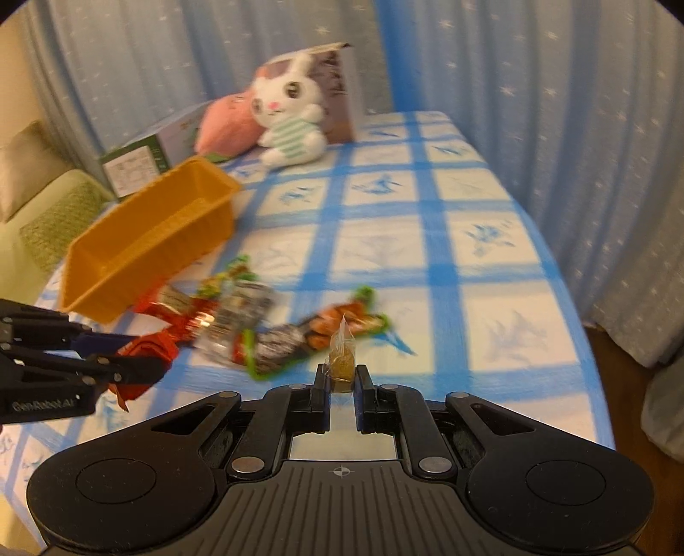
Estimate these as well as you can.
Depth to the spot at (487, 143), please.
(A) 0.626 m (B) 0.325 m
A
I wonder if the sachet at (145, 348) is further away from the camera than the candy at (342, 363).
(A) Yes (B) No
A
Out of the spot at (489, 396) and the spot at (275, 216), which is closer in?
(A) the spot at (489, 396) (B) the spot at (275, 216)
A
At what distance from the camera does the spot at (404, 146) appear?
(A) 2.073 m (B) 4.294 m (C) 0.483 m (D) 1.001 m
C
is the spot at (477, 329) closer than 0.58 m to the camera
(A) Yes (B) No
A
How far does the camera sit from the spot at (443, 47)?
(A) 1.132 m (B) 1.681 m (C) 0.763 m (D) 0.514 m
D
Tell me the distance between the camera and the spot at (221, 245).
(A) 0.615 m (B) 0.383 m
B
